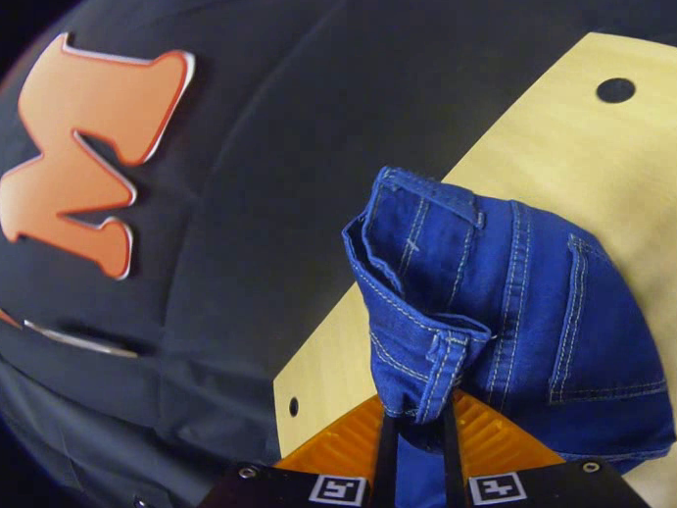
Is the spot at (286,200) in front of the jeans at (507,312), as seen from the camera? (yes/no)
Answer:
no
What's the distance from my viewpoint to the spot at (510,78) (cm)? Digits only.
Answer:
32.0
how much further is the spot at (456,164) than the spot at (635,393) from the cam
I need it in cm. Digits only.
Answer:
31.2
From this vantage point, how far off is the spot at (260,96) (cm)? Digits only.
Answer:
28.7
